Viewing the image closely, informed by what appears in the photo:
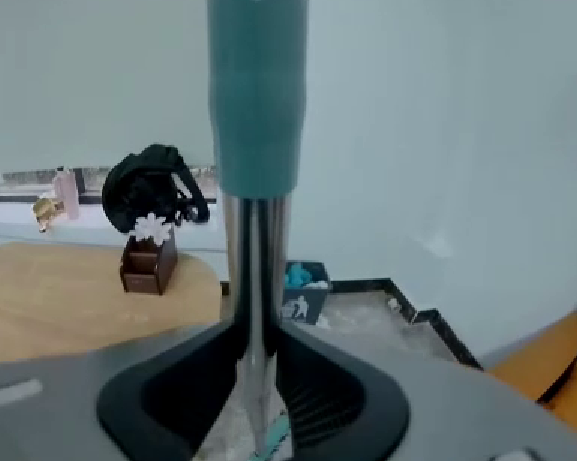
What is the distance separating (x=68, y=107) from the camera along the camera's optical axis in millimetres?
712

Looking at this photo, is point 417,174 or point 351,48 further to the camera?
point 417,174

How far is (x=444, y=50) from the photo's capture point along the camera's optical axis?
0.73 metres

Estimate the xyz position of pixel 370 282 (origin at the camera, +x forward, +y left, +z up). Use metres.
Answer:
(1.264, -0.471, -0.296)

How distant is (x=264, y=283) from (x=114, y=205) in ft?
3.20

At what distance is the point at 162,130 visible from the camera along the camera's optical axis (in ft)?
2.98

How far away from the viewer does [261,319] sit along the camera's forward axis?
3.76 inches

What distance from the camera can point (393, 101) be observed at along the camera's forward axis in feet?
2.66

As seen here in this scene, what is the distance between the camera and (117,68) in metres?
0.71

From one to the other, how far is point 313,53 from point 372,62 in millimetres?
240

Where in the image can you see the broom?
(255,59)

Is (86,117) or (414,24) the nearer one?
(414,24)

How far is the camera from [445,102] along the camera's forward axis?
0.84m

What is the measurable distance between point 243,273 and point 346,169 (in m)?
0.90

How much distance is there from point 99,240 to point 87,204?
37.2 centimetres

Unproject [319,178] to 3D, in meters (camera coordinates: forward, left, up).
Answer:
(0.905, -0.130, 0.209)

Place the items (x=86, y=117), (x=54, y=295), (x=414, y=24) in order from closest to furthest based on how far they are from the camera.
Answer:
(x=54, y=295)
(x=414, y=24)
(x=86, y=117)

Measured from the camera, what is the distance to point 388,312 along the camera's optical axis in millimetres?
1164
